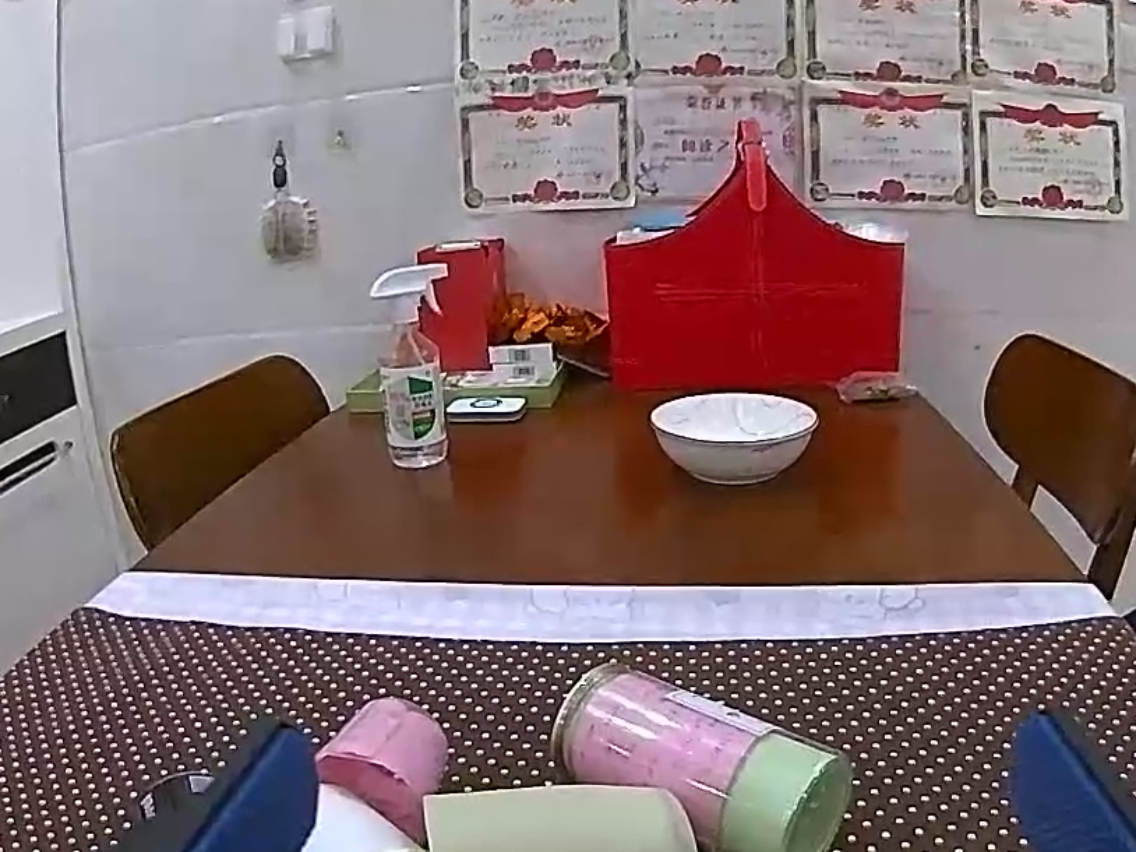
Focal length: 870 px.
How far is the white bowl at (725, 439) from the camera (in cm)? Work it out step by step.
Physical size: about 15.1 cm
Edges: (658, 438), (811, 438)
Size in the image = 811 - 658 = 153 px
Depth = focal length * physical size / size in the image = 870 * 15.1 / 153 = 85.9 cm
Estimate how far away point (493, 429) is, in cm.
105.5
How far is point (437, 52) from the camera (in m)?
1.251
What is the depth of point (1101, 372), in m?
0.999
